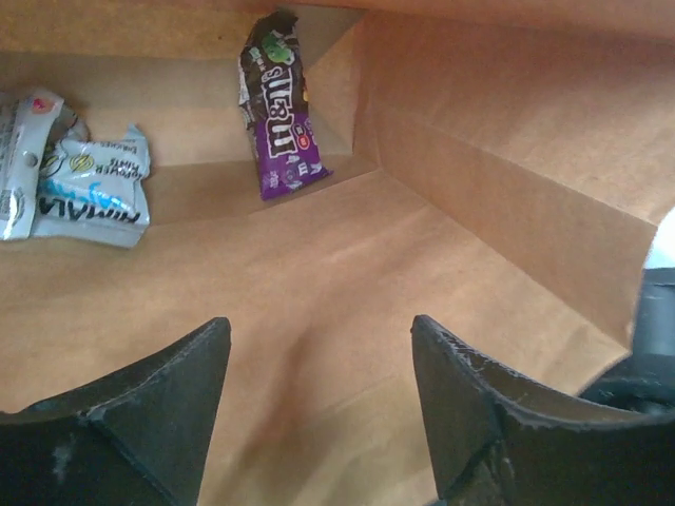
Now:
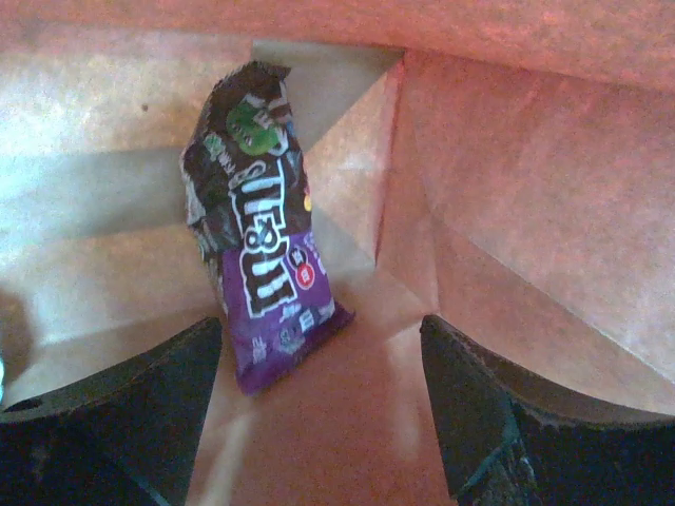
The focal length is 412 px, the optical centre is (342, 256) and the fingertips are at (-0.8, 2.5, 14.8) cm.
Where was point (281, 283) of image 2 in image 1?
[288, 141]
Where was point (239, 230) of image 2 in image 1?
[266, 108]
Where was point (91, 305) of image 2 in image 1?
[185, 148]
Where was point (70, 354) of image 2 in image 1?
[173, 172]
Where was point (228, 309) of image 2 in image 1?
[258, 154]
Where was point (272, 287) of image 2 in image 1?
[283, 141]
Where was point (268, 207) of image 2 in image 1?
[282, 95]
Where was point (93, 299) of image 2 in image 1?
[186, 145]
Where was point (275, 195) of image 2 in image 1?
[287, 89]
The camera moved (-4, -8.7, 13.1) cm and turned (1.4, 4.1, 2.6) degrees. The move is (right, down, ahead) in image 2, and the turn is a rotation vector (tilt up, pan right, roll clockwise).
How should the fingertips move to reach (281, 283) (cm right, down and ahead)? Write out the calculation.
Same point in image 1: (288, 141)
Lens distortion: small
Corrected for the turn = (288, 141) rotated by (-1.4, -4.1, -2.6) degrees = (253, 154)
Disparity in y = 154 - 283 = -129 px
Pixels from centre = 154 - 256 = -102 px
Depth = (focal length * move down - pixels from centre * move ahead) / disparity = (412 * (-8.7) - (-102) * 13.1) / (-129) = (-3584.4 - (-1336.2)) / (-129) = -2248.2 / (-129) = 17.4 cm
Right of the camera = (x - centre x) * depth / focal length = (281 - 342) * 17.4 / 412 = -2.6 cm
Down from the camera = (y - centre y) * depth / focal length = (283 - 256) * 17.4 / 412 = 1.1 cm
From the fingertips = (right, down, depth) - fingertips = (-2.6, 1.1, 17.4) - (-0.8, 2.5, 14.8) = (-1.8, -1.4, 2.6) cm
Between the fingers? no
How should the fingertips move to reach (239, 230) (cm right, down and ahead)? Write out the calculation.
Same point in image 1: (266, 108)
Lens distortion: small
Corrected for the turn = (266, 108) rotated by (-1.4, -4.1, -2.6) degrees = (229, 121)
Disparity in y = 121 - 230 = -109 px
Pixels from centre = 121 - 256 = -135 px
Depth = (focal length * move down - pixels from centre * move ahead) / disparity = (412 * (-8.7) - (-135) * 13.1) / (-109) = (-3584.4 - (-1768.5)) / (-109) = -1815.9 / (-109) = 16.7 cm
Right of the camera = (x - centre x) * depth / focal length = (239 - 342) * 16.7 / 412 = -4.2 cm
Down from the camera = (y - centre y) * depth / focal length = (230 - 256) * 16.7 / 412 = -1.1 cm
From the fingertips = (right, down, depth) - fingertips = (-4.2, -1.1, 16.7) - (-0.8, 2.5, 14.8) = (-3.4, -3.6, 1.9) cm
Between the fingers? no
